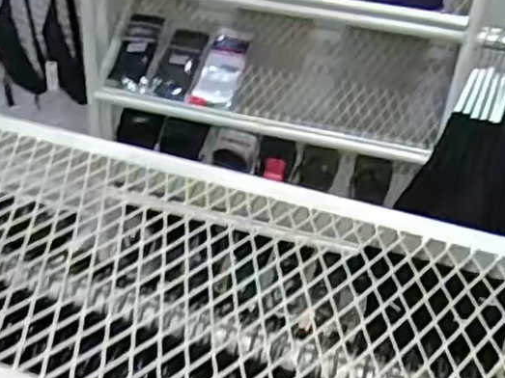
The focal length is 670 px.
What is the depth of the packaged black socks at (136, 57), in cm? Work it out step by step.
Edge pixels: (146, 14), (124, 89)
Real size ≈ 19.1 cm
Size in the image = sqrt((146 - 124)^2 + (89 - 14)^2) = 78 px
Distance from the camera = focal length * real size / size in the image = 670 * 19.1 / 78 = 164.1 cm
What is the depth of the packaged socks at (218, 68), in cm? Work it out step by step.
Edge pixels: (240, 32), (206, 106)
Real size ≈ 19.3 cm
Size in the image = sqrt((240 - 206)^2 + (106 - 32)^2) = 81 px
Distance from the camera = focal length * real size / size in the image = 670 * 19.3 / 81 = 159.6 cm
